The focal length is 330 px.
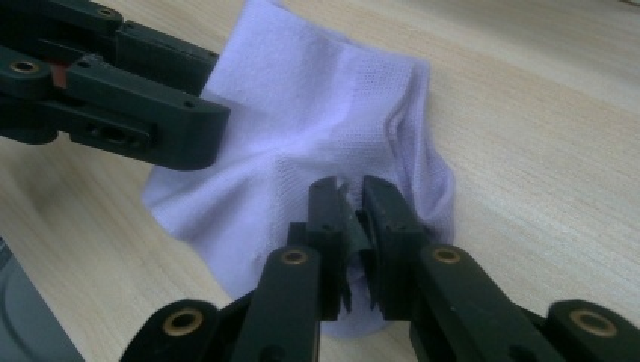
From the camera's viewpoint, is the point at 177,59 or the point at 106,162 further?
the point at 106,162

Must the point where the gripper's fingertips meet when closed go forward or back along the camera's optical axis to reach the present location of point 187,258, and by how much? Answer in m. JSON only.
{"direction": "forward", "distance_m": 0.022}

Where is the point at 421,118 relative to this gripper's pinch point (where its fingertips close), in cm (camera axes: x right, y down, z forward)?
(2.7, -2.8, 0.1)

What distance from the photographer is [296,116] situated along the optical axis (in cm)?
9.6

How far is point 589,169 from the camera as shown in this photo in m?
0.101

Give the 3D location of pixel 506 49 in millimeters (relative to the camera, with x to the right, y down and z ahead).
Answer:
(69, -48, 120)

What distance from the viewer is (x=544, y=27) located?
118 millimetres

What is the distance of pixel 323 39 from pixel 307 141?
0.030 metres

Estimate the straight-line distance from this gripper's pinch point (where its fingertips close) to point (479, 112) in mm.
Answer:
57

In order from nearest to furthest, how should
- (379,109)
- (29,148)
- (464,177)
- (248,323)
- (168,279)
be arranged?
(248,323), (379,109), (464,177), (168,279), (29,148)

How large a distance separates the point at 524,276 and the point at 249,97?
0.324 ft

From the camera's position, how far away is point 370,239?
0.079 metres

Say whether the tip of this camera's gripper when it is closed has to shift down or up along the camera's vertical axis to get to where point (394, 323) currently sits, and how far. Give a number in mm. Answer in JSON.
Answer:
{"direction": "down", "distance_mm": 37}

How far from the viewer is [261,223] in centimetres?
9.5

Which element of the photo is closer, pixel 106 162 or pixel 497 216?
pixel 497 216

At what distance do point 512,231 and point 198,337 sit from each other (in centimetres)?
9.6

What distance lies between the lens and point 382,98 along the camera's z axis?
0.093m

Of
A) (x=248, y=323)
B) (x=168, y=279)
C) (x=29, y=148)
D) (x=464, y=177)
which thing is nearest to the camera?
(x=248, y=323)

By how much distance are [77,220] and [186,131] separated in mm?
116

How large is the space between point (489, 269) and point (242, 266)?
77 mm

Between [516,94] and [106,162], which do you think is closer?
[516,94]

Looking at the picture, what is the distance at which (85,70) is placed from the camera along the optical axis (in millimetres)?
72

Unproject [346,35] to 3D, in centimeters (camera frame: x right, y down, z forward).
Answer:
(1.2, -6.3, 14.2)

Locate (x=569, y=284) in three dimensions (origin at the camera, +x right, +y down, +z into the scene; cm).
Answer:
(7.3, 3.0, 9.5)

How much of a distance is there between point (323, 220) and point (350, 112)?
1.40 inches

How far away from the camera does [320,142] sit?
9.3 centimetres

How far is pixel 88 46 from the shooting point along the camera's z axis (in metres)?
0.113
